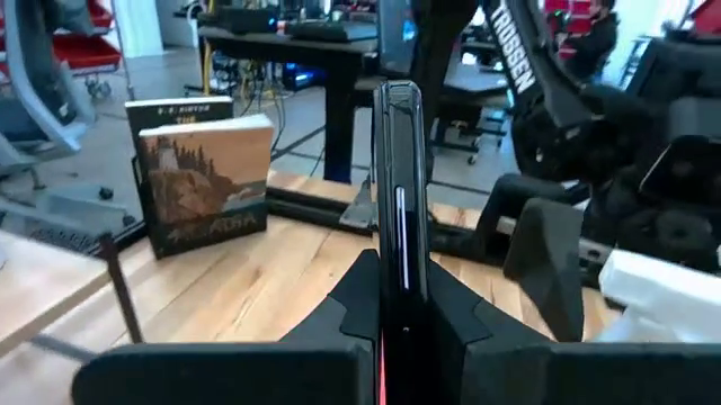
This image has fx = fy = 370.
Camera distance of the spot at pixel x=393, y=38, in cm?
92.5 cm
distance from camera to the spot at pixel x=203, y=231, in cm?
57.8 cm
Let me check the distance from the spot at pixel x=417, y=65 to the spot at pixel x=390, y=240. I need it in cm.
45.1 cm
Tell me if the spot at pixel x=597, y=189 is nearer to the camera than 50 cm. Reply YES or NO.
YES
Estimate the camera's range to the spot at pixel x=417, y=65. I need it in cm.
48.1 cm
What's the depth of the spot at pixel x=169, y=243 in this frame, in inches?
21.9 in
